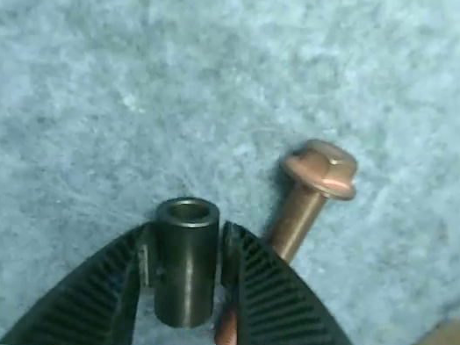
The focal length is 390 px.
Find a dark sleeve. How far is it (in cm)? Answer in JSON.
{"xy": [184, 266], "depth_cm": 10.7}
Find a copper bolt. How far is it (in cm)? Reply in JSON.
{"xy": [305, 201], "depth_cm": 10.6}
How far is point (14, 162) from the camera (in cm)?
11.5
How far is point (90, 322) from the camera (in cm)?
8.2
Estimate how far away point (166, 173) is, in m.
0.12
